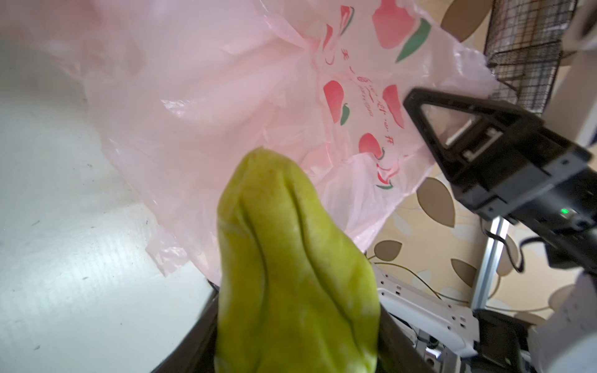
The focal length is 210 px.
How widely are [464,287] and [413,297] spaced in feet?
1.217

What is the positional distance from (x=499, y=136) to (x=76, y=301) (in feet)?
1.176

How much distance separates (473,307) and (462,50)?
2.328ft

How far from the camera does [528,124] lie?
14.7 cm

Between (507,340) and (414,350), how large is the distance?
0.427m

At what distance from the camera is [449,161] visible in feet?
0.601

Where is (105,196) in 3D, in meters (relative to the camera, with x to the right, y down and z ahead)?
(-0.165, 0.009, 0.179)

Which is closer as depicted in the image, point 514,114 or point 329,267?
point 329,267

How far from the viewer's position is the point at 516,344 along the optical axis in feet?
1.038

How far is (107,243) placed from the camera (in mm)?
184

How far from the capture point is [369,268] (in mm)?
73

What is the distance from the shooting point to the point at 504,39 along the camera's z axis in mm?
375

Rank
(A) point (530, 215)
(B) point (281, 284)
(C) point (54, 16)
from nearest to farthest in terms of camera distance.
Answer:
(B) point (281, 284), (C) point (54, 16), (A) point (530, 215)

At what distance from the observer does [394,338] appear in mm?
67

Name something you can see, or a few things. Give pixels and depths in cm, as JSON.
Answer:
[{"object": "green ridged toy fruit", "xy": [290, 274], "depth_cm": 6.5}]

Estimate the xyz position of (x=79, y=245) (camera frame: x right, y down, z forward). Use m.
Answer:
(-0.177, 0.046, 0.169)

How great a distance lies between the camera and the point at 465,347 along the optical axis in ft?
1.082

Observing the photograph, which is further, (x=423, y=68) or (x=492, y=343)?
(x=492, y=343)
